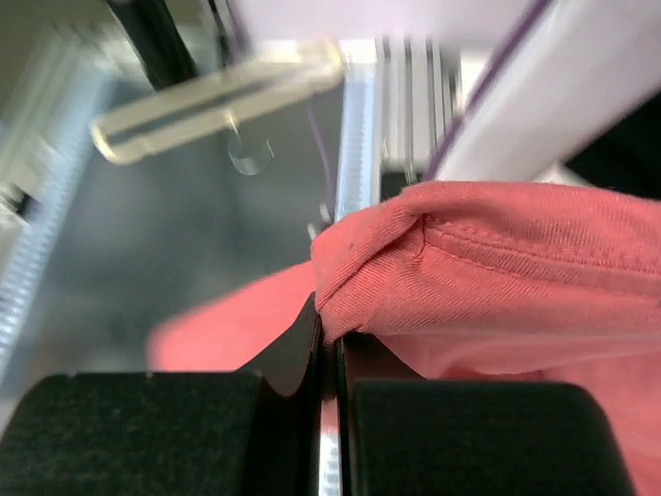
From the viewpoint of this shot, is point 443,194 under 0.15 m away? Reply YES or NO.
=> YES
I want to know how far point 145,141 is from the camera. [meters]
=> 0.532 m
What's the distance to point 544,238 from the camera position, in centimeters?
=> 9.7 cm
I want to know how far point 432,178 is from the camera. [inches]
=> 11.3 in
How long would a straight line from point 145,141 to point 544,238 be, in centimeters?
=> 54.9 cm
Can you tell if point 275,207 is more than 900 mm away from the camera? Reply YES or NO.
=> NO
